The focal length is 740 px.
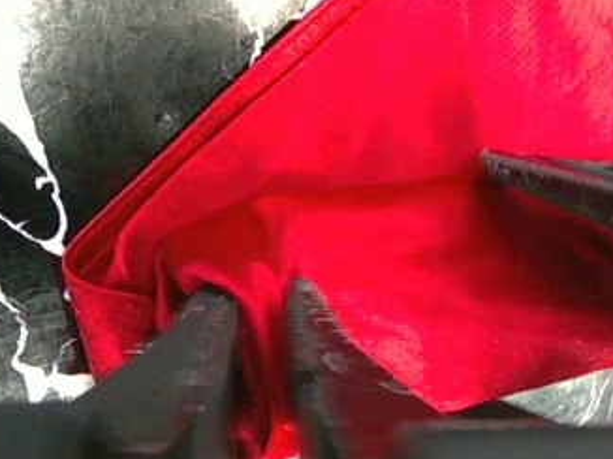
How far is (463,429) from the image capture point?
0.040 metres

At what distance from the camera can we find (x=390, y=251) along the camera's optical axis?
0.544 feet

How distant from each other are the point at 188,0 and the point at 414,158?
0.230ft

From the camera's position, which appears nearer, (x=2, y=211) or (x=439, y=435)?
(x=439, y=435)

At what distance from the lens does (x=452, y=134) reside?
0.600 ft

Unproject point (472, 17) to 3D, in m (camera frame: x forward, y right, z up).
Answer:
(0.176, 0.040, 0.051)

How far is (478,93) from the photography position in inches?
7.26

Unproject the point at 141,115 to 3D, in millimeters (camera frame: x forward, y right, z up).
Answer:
(136, -31, 21)

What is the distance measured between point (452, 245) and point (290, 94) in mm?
54

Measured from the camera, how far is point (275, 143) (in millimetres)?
154

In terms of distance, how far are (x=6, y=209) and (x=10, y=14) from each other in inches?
1.33

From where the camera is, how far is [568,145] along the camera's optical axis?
0.212 meters

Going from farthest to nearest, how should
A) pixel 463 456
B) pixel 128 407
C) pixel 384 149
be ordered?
pixel 384 149 → pixel 128 407 → pixel 463 456

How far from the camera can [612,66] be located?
214mm

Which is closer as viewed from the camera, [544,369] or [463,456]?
[463,456]

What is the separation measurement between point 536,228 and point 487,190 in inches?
0.62

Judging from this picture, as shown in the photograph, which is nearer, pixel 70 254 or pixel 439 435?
pixel 439 435

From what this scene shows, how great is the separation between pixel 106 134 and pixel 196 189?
2.2 centimetres

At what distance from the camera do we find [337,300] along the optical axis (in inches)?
6.11

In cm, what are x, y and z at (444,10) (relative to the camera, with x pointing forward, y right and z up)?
(17.0, 3.2, 5.1)

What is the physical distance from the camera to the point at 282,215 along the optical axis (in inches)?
5.99

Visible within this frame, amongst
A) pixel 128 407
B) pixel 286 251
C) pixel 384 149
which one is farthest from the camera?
pixel 384 149
